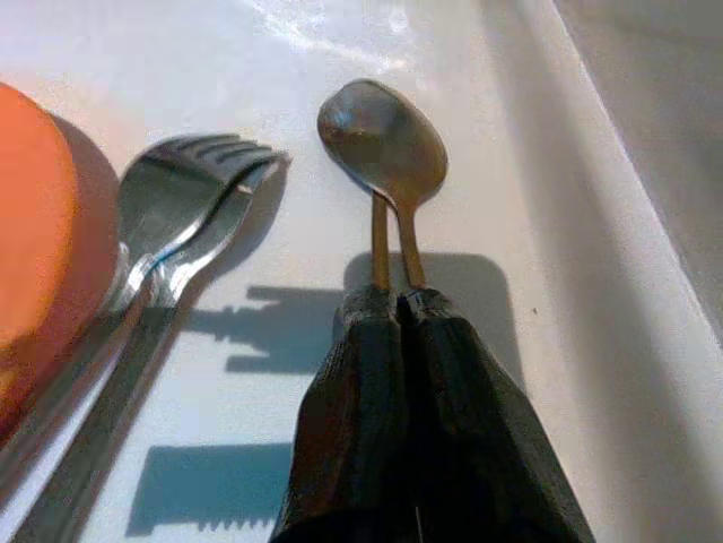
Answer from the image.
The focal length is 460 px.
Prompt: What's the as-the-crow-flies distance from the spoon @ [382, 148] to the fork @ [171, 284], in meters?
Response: 0.072 m.

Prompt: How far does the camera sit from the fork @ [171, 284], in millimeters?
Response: 108 mm.

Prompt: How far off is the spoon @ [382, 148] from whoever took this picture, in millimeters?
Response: 140 mm.

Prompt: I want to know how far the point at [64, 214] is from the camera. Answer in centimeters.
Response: 10.7 cm.

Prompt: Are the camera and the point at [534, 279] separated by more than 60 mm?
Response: Yes.

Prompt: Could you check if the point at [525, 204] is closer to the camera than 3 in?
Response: No.

